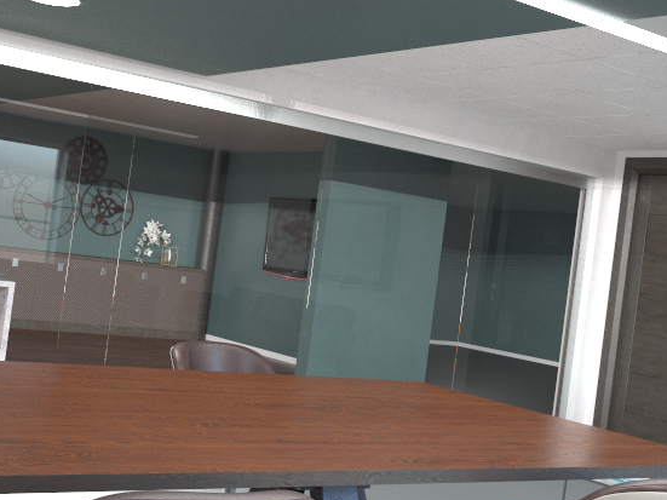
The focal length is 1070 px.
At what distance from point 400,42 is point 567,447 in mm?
2089

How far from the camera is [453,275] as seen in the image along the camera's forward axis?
23.7ft

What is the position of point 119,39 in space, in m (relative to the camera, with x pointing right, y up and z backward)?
(-1.02, 1.01, -5.13)

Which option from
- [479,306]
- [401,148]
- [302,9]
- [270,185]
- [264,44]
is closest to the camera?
[302,9]

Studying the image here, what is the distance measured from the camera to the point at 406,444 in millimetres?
2543

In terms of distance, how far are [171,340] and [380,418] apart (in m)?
3.27

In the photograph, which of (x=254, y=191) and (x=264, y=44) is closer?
(x=264, y=44)

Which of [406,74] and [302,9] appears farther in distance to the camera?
[406,74]

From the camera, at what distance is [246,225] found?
627 centimetres

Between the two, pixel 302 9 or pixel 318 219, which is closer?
pixel 302 9

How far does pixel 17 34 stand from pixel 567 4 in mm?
3011

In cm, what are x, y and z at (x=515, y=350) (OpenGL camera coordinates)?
(129, -71, -762)

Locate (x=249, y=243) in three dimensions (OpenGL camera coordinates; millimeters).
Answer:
(-489, 36, -6290)

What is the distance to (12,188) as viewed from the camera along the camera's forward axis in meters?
5.46

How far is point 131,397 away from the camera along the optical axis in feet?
8.96

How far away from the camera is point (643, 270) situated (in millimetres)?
7729

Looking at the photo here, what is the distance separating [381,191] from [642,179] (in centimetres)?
219

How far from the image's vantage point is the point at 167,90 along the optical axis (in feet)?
19.3

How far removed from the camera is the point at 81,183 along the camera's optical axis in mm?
5668

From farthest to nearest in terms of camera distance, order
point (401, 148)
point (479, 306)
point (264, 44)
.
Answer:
point (479, 306), point (401, 148), point (264, 44)

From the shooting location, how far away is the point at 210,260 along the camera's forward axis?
6.14 meters

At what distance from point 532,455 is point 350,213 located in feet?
13.7

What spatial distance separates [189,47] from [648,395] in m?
4.31
